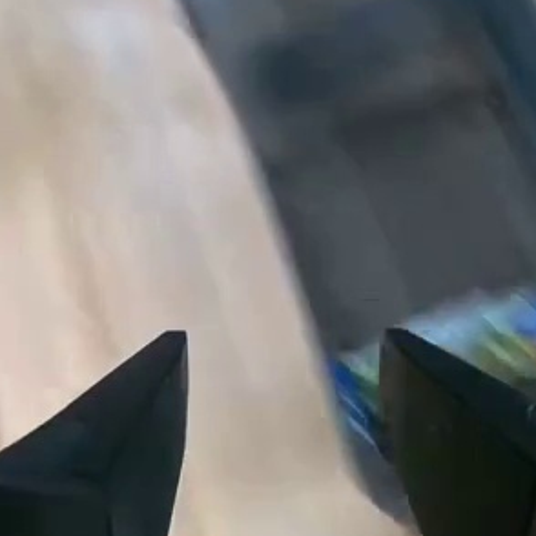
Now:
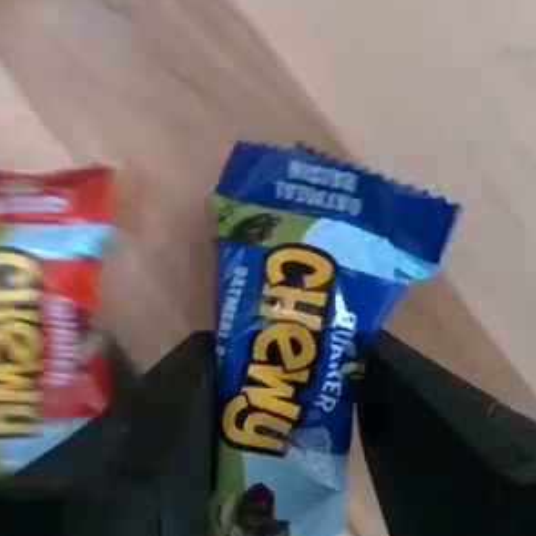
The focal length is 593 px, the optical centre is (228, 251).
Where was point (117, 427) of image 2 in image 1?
on the gripper
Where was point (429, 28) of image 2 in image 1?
[0, 316]
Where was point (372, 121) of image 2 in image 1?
out of view
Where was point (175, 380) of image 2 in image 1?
on the gripper
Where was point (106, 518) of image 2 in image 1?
on the gripper
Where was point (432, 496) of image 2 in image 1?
on the gripper
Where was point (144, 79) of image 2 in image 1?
out of view
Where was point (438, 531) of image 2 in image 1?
on the gripper
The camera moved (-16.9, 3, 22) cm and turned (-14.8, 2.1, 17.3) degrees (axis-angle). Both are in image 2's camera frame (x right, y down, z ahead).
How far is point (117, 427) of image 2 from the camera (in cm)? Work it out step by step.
Match in image 1: it moves with the camera, so can't triangulate
Estimated depth ≈ 6.8 cm
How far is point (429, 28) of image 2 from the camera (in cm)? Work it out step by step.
Match in image 1: (0, 316)
Lens distortion: small
With the camera's turn undone = (0, 316) rotated by (14.8, -2.1, -17.3) degrees = (-16, 233)
Parallax in x = -16 − 429 = -445 px
Pixels from centre = -16 − 228 = -244 px
Depth = (focal length × move right − pixels from centre × move ahead) / parallax = (593 × (-16.9) − (-244) × 22) / (-445) = (-10021.7 − (-5368)) / (-445) = -4653.7 / (-445) = 10.5 cm
